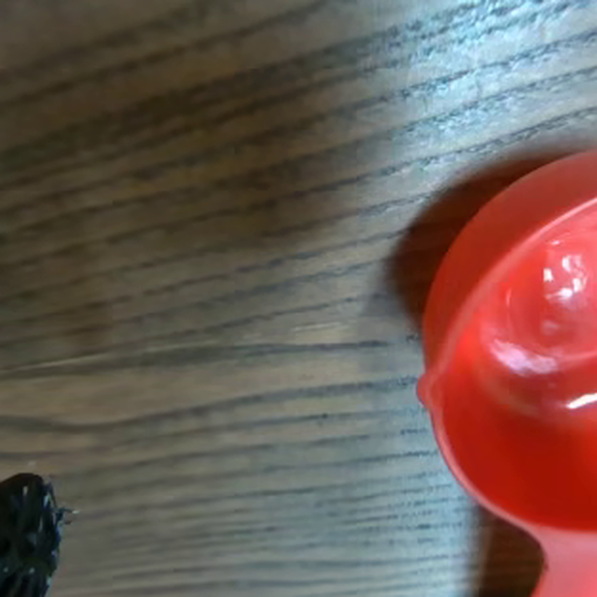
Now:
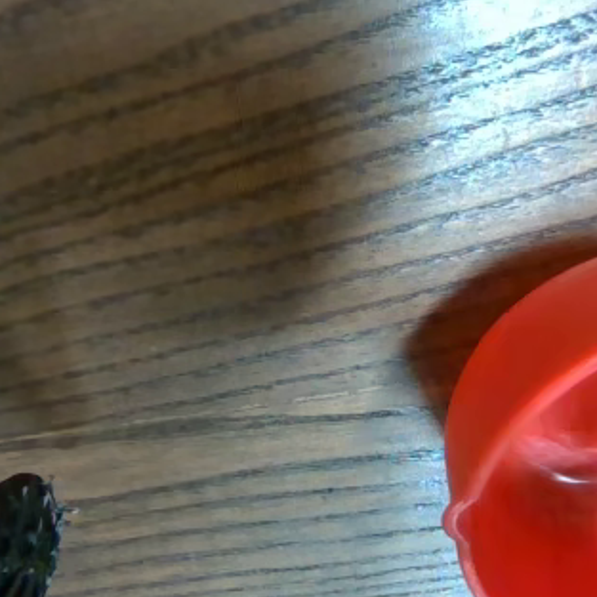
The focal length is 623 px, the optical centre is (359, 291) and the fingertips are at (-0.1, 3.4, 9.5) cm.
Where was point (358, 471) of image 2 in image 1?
[349, 398]
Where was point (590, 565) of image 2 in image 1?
[562, 460]
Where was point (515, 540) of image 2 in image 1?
[490, 432]
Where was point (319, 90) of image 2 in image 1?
[314, 45]
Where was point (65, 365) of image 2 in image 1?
[86, 296]
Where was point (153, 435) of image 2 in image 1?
[165, 363]
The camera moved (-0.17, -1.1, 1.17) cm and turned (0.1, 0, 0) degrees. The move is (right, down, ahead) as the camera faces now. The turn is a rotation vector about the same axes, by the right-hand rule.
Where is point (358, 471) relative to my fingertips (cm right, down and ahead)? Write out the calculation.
Match in image 1: (349, 398)
Lens distortion: small
With the camera's turn undone = (349, 398) rotated by (-0.1, 0, 0) degrees = (349, 399)
Parallax in y = 399 - 471 = -72 px
Pixels from centre = 399 - 291 = 108 px
Depth = (focal length × move down - pixels from centre × move ahead) / parallax = (623 × (-1.1) - 108 × 1.17) / (-72) = (-685.3 - 126.36) / (-72) = -811.66 / (-72) = 11.3 cm
Right of the camera = (x - centre x) × depth / focal length = (358 - 359) × 11.3 / 623 = 0.0 cm
Down from the camera = (y - centre y) × depth / focal length = (471 - 291) × 11.3 / 623 = 3.3 cm
From the fingertips = (right, down, depth) - fingertips = (0.0, 3.3, 11.3) - (-0.1, 3.4, 9.5) = (0.1, -0.1, 1.8) cm
Is that point where the fingertips would close? no
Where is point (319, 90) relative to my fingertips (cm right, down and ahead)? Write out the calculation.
Match in image 1: (314, 45)
Lens distortion: small
With the camera's turn undone = (314, 45) rotated by (-0.1, 0, 0) degrees = (314, 46)
Parallax in y = 46 - 90 = -44 px
Pixels from centre = 46 - 291 = -245 px
Depth = (focal length × move down - pixels from centre × move ahead) / parallax = (623 × (-1.1) - (-245) × 1.17) / (-44) = (-685.3 - (-286.65)) / (-44) = -398.65 / (-44) = 9.1 cm
Right of the camera = (x - centre x) × depth / focal length = (319 - 359) × 9.1 / 623 = -0.6 cm
Down from the camera = (y - centre y) × depth / focal length = (90 - 291) × 9.1 / 623 = -2.9 cm
From the fingertips = (right, down, depth) - fingertips = (-0.6, -2.9, 9.1) - (-0.1, 3.4, 9.5) = (-0.5, -6.3, -0.4) cm
Is that point where the fingertips would close? no
